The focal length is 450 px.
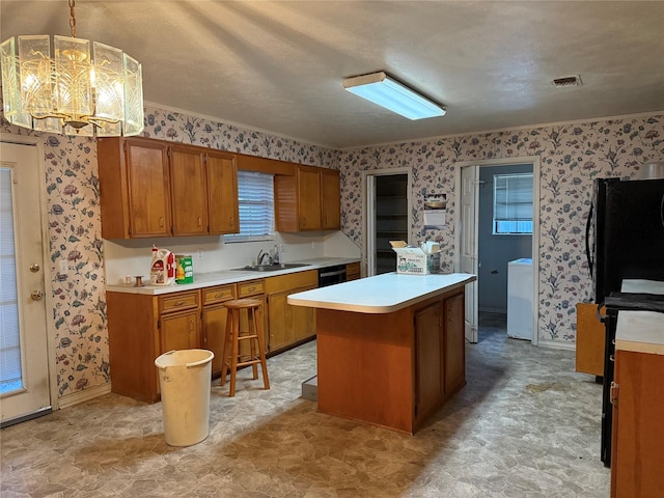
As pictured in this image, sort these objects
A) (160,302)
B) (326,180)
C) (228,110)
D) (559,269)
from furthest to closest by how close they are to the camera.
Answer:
(326,180) → (559,269) → (228,110) → (160,302)

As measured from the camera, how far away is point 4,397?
3.09 m

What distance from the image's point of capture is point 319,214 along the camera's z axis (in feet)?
19.0

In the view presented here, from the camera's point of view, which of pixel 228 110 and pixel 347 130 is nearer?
pixel 228 110

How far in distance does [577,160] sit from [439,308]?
267cm

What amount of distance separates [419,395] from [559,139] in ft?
11.0

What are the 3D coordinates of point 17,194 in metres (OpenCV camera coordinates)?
(-2.20, -0.38, 3.12)

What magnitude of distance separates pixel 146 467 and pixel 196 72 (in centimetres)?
248

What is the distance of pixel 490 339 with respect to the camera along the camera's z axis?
208 inches

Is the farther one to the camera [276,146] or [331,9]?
[276,146]

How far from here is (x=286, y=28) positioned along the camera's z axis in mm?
2354

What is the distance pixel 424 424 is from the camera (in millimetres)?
3031

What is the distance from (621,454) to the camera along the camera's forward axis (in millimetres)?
1699

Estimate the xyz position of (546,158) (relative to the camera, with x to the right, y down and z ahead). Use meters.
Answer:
(2.32, -0.98, 4.85)

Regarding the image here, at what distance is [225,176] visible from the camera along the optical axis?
438 centimetres

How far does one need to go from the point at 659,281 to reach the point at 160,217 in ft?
12.3

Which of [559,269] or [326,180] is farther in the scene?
[326,180]

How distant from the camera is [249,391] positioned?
369 centimetres

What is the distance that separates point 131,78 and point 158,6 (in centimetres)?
48

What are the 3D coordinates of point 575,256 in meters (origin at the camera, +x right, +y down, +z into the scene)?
(2.58, 0.08, 4.76)

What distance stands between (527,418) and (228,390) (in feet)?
7.53

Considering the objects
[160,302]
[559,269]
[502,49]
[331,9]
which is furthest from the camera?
[559,269]

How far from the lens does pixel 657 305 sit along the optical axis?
2195mm
